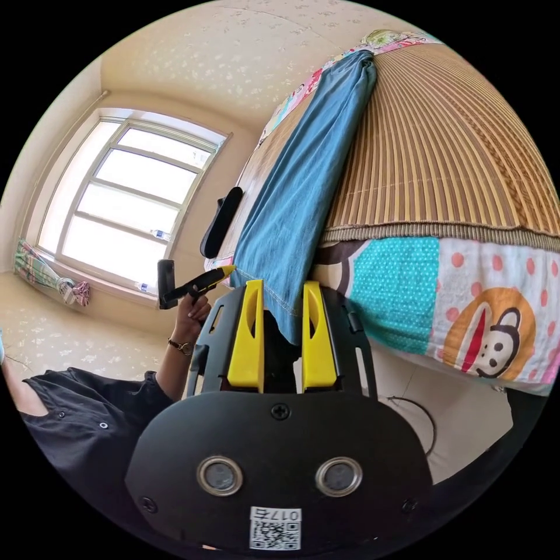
What's the camera's distance to point (389, 186)? Use inches. Reply in plain English.
The camera is 4.0 inches from point (389, 186).

Report the depth value at point (411, 281). Use inches. Reply in plain English.
Approximately 3.2 inches.

does point (372, 233) sit closer to the lens than point (238, 221) does
Return a boolean.
True

How long would a straight line from point (324, 303) to point (372, 233) be? Use inches. Reply in plain English.
Close to 2.6 inches.

If I'm looking through this camera, how far away is point (324, 303)? Use inches. Reply in plain English.
That's 3.8 inches.

Looking at this photo, what's the depth of point (384, 169)? Use inches. Reply in plain English.
Its depth is about 4.2 inches.

How far into the scene is point (149, 259), counting from the camera? Use inches. Reply in plain English.
Roughly 49.7 inches from the viewpoint.

